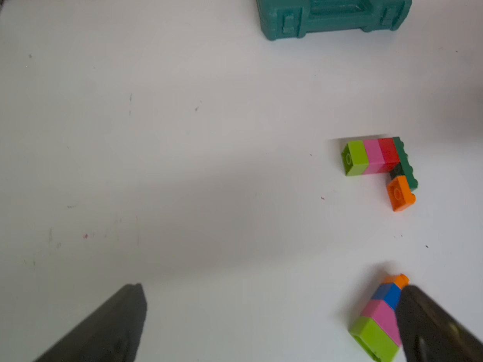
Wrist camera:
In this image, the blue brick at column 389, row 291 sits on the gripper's right.
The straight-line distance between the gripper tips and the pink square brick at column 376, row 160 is 24.7 centimetres.
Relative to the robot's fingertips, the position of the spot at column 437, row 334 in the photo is lower.
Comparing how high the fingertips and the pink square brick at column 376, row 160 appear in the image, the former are lower.
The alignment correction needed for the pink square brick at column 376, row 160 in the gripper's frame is 12.6 centimetres right and 5.9 centimetres down.
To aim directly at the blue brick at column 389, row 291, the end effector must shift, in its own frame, down.
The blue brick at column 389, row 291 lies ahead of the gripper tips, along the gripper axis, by 10.6 centimetres.
